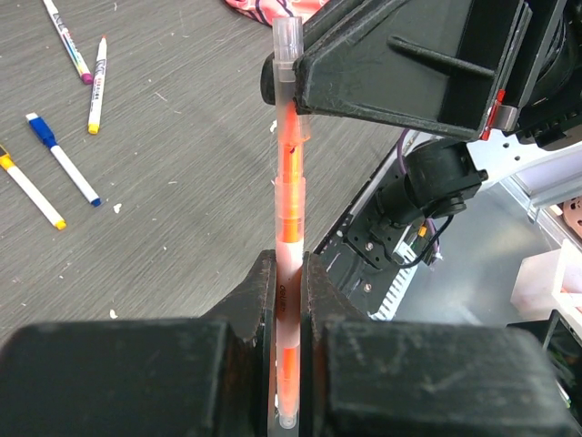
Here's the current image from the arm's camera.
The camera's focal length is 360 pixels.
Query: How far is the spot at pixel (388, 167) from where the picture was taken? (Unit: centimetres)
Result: It's 55.4 centimeters away.
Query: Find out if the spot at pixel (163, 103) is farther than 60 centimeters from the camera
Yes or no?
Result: No.
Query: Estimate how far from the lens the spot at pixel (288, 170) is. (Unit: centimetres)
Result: Close to 10.8 centimeters.
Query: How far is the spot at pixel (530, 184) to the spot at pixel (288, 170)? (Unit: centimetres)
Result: That's roughly 76.7 centimeters.
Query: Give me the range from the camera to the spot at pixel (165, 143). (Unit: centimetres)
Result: Roughly 41.1 centimeters.
